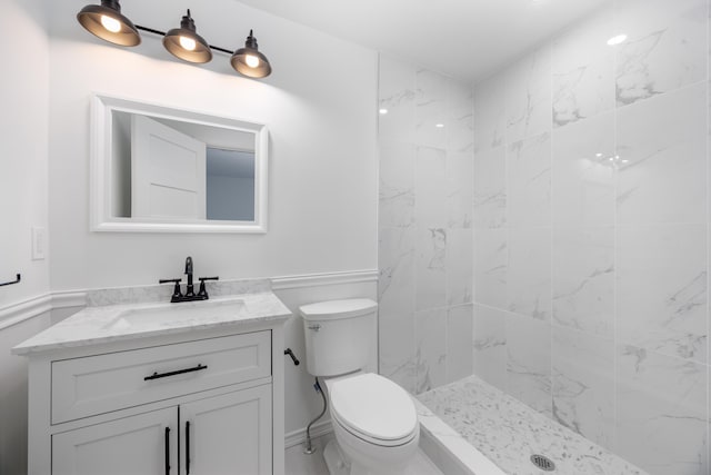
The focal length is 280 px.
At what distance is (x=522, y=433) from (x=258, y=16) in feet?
9.26

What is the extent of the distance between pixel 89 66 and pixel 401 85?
1.68m

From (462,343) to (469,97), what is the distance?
1.94 m

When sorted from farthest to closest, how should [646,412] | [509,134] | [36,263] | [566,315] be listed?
[509,134]
[566,315]
[646,412]
[36,263]

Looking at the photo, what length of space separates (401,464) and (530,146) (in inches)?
76.0

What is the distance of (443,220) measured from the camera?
2.11m

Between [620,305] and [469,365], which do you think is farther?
[469,365]

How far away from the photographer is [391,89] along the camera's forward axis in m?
1.92

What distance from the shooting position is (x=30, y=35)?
1086 mm

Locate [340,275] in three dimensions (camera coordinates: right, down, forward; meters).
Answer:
(-0.09, 0.24, 1.77)

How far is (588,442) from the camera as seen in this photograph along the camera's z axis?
1562mm

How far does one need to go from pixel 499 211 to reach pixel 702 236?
983mm

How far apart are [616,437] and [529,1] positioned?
231 cm

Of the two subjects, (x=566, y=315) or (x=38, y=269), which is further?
(x=566, y=315)

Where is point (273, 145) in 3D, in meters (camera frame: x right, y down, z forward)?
(-0.46, -0.52, 1.59)

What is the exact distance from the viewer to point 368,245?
187 cm

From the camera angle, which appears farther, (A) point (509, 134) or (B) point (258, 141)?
(A) point (509, 134)

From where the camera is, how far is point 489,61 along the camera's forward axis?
198cm

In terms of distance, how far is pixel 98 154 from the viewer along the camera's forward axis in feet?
4.09

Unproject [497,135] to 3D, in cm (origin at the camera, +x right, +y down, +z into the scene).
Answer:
(104, -75, 207)

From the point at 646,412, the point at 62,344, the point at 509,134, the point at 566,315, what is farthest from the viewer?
the point at 509,134

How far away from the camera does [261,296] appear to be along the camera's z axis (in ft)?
4.85

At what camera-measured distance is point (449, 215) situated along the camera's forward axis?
7.00 feet
